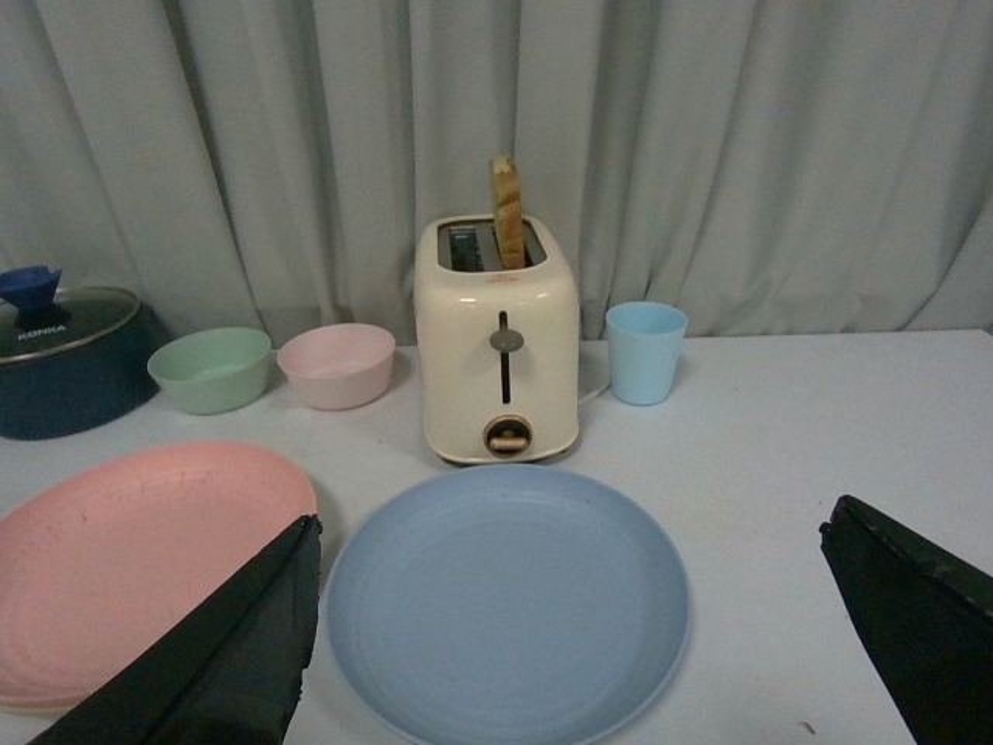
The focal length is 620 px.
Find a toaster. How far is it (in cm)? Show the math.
Location: (498, 329)
Edges: (418, 342), (577, 334)
Apparent span = sqrt((577 - 418)**2 + (342 - 334)**2) = 159 px
Actual span ~ 12.5 cm
Distance = focal length * actual span / apparent span = 620 * 12.5 / 159 = 48.7 cm
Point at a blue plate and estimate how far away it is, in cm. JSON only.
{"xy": [508, 606], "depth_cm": 39.5}
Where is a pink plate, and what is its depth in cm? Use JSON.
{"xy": [115, 551], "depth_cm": 44.6}
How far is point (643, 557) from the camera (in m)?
0.418
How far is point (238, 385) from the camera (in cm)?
60.4
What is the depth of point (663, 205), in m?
0.622
